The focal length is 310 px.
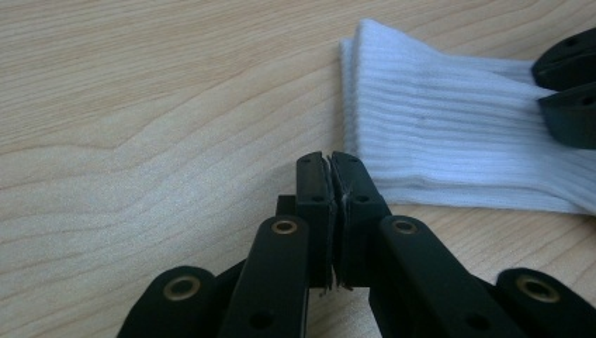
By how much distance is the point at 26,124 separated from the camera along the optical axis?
0.381 ft

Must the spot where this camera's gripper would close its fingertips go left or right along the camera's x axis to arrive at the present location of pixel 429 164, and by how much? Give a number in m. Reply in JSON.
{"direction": "right", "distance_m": 0.038}

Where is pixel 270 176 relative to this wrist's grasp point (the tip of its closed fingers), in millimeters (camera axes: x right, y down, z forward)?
(-20, -5, 1)

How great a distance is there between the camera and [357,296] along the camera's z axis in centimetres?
10.1

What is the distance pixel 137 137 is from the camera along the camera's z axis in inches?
4.62

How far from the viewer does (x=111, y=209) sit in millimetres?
106

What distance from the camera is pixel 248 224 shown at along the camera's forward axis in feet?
0.35

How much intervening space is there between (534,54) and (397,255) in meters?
0.15

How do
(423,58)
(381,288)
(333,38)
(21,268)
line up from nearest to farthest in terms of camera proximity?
(381,288)
(21,268)
(423,58)
(333,38)

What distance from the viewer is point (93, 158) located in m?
0.11

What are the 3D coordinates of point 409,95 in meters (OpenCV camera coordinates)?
(0.041, -0.027, 0.112)

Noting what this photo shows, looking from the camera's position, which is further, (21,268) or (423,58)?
(423,58)

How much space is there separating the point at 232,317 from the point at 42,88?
0.13 metres

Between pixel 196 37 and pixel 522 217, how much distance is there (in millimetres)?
154

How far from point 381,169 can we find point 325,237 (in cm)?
3.4

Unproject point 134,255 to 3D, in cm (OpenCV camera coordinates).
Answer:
(-5.5, 2.9, 10.1)

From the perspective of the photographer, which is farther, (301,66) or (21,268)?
(301,66)

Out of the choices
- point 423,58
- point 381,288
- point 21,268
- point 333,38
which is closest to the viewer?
point 381,288

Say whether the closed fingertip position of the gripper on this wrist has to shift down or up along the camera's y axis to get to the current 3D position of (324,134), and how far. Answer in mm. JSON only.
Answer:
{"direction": "up", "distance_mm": 21}

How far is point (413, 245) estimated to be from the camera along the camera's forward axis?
0.06 meters

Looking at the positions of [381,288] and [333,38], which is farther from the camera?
[333,38]

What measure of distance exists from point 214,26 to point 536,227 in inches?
6.20

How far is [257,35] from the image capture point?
0.14 meters

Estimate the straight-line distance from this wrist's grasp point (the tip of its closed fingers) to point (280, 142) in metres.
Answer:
0.03

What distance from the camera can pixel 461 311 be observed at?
48mm

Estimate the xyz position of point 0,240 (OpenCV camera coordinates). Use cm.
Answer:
(-9.8, 2.3, 10.0)

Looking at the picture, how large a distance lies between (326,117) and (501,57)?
0.304 feet
